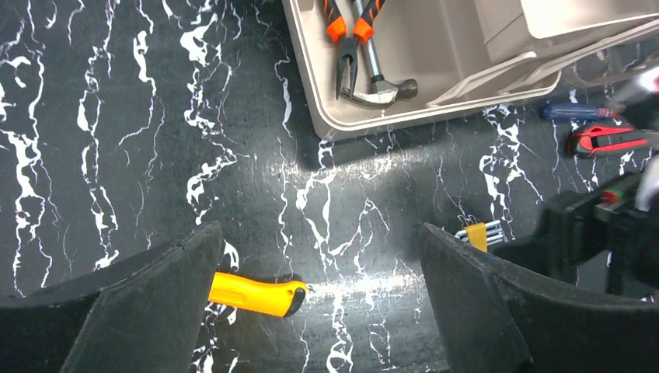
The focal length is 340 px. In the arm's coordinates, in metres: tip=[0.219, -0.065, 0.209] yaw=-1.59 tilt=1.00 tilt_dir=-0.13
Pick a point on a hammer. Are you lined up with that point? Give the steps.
Hammer: pixel (385, 91)
Where the gripper would land if lowered vertically: (287, 228)
Gap right in the image ≈ 0.098 m
Gap up in the image ≈ 0.144 m
Image right, in the arm's axes = (cos(yaw), sin(yaw)) = (cos(-1.59), sin(-1.59)) = (-0.019, -1.000)
Image up, in the arm's axes = (-sin(yaw), cos(yaw)) = (1.000, -0.019)
Move = gap right × image right + gap up × image up = 0.098 × (-0.019, -1.000) + 0.144 × (1.000, -0.019) = (0.142, -0.101) m
New position = tip + move = (0.219, -0.065) + (0.142, -0.101) = (0.361, -0.166) m
Length of the move = √(0.142² + (-0.101)²) = 0.174 m
Lined up (within 0.02 m)? 0.174 ≥ 0.02, so no
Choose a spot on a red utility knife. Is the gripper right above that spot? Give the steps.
Red utility knife: pixel (596, 140)
Where the gripper would land if lowered vertically: (287, 228)
Gap right in the image ≈ 0.359 m
Gap up in the image ≈ 0.104 m
Image right, in the arm's axes = (cos(yaw), sin(yaw)) = (cos(-1.59), sin(-1.59)) = (-0.019, -1.000)
Image up, in the arm's axes = (-sin(yaw), cos(yaw)) = (1.000, -0.019)
Move = gap right × image right + gap up × image up = 0.359 × (-0.019, -1.000) + 0.104 × (1.000, -0.019) = (0.097, -0.361) m
New position = tip + move = (0.219, -0.065) + (0.097, -0.361) = (0.316, -0.426) m
Length of the move = √(0.097² + (-0.361)²) = 0.374 m
Lined up (within 0.02 m)? 0.374 ≥ 0.02, so no
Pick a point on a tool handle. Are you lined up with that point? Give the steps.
Tool handle: pixel (275, 299)
Where the gripper would land if lowered vertically: (287, 228)
Gap right in the image ≈ -0.013 m
Gap up in the image ≈ -0.065 m
Image right, in the arm's axes = (cos(yaw), sin(yaw)) = (cos(-1.59), sin(-1.59)) = (-0.019, -1.000)
Image up, in the arm's axes = (-sin(yaw), cos(yaw)) = (1.000, -0.019)
Move = gap right × image right + gap up × image up = -0.013 × (-0.019, -1.000) + (-0.065) × (1.000, -0.019) = (-0.065, 0.014) m
New position = tip + move = (0.219, -0.065) + (-0.065, 0.014) = (0.154, -0.051) m
Length of the move = √((-0.065)² + 0.014²) = 0.066 m
Lined up (within 0.02 m)? 0.066 ≥ 0.02, so no
